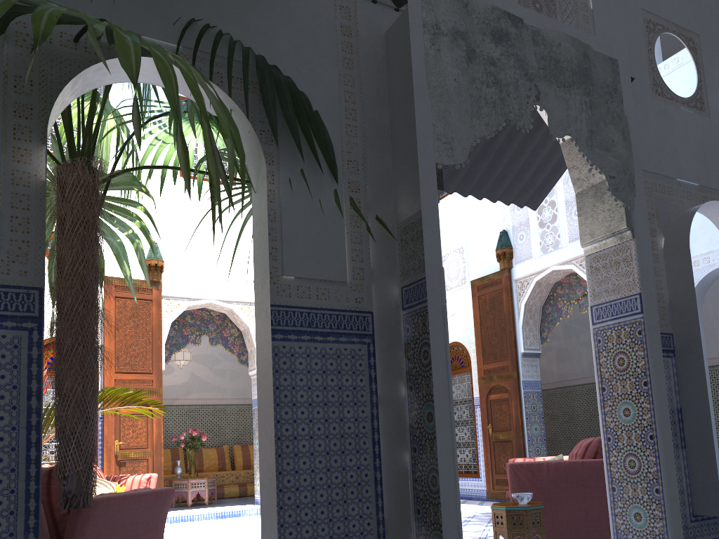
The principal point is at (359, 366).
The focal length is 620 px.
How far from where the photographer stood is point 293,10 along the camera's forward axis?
235 cm

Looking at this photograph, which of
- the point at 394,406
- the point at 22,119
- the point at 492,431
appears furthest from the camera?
the point at 492,431

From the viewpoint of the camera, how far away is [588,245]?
294 centimetres

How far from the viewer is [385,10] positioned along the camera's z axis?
2.60 meters

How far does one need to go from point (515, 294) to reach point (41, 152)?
17.9 ft

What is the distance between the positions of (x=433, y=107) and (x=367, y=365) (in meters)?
0.98

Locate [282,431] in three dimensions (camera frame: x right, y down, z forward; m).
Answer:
(-0.26, 0.22, 2.10)

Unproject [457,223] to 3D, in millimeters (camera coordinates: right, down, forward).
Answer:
(1205, -1761, 7564)

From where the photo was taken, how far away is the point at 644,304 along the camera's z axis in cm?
270

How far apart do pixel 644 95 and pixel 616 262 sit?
4.00 ft

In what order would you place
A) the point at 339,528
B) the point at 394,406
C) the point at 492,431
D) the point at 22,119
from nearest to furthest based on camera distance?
1. the point at 22,119
2. the point at 339,528
3. the point at 394,406
4. the point at 492,431

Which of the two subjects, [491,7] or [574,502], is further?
[574,502]

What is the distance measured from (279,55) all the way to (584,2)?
1.93 m

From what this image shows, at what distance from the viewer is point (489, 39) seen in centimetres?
244

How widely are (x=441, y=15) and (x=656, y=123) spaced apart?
1.72 meters

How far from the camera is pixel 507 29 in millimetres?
2500

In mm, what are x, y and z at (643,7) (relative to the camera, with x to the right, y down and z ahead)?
(1619, -2049, 3505)

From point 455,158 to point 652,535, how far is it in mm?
1784

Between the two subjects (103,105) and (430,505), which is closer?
(430,505)

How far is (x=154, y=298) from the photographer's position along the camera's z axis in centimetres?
646

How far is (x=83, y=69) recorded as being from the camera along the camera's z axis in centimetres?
195

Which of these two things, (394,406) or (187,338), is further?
(187,338)

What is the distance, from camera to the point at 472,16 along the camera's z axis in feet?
7.93
